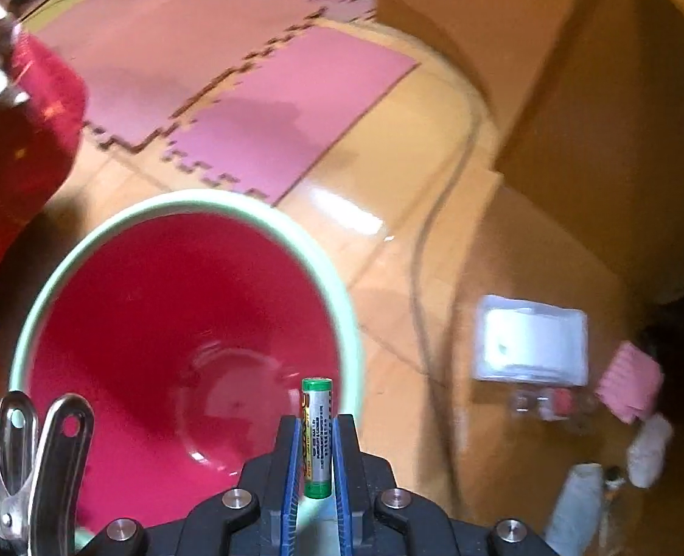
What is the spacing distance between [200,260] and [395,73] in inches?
21.97

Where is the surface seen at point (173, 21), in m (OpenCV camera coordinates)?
(-0.396, -0.657, 0.695)

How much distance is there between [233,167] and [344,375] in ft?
1.445

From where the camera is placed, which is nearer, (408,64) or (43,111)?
(43,111)

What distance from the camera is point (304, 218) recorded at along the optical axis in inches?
20.26

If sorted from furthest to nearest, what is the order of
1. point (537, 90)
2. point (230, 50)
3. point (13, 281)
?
1. point (230, 50)
2. point (13, 281)
3. point (537, 90)

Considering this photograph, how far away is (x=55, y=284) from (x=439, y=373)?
42.1 cm

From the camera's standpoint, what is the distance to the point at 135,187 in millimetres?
526

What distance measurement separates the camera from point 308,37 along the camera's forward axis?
0.665 metres

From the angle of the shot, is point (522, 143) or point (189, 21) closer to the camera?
point (522, 143)

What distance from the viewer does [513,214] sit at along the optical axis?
15.38 inches

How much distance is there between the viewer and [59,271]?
211 mm

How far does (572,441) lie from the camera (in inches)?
11.93

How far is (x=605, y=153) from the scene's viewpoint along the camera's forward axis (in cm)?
27.3

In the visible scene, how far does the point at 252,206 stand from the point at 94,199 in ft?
1.544

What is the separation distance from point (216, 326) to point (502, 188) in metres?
0.356

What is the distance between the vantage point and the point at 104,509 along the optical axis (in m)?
0.193

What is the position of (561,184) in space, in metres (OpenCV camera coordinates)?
(0.235, -0.107, 0.341)

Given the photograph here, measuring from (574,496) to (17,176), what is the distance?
697mm

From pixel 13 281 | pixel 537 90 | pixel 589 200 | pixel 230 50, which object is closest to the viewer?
pixel 537 90

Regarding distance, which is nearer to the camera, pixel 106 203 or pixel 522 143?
pixel 522 143

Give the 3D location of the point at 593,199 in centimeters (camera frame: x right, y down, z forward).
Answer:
(26.4, -9.1, 32.3)

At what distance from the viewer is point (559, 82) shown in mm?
257
